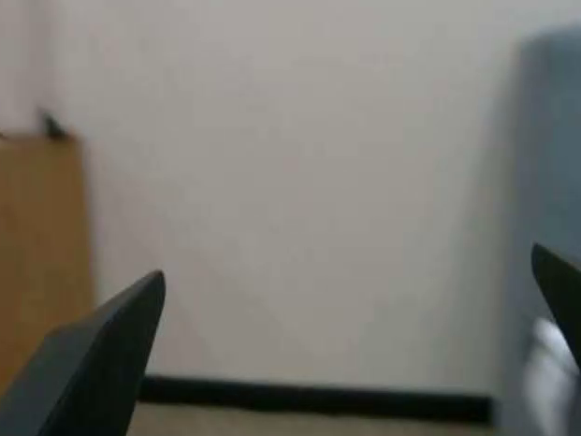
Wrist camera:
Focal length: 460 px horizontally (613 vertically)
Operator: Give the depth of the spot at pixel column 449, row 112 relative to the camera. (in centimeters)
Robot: 82.4 cm
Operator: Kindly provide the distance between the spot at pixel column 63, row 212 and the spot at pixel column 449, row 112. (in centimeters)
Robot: 71.9 cm
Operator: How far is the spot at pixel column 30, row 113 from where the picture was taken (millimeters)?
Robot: 947 mm
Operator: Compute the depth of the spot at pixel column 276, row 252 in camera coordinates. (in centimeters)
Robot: 91.6 cm
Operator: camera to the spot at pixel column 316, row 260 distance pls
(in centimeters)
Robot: 90.7 cm
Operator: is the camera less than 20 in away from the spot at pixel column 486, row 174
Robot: no
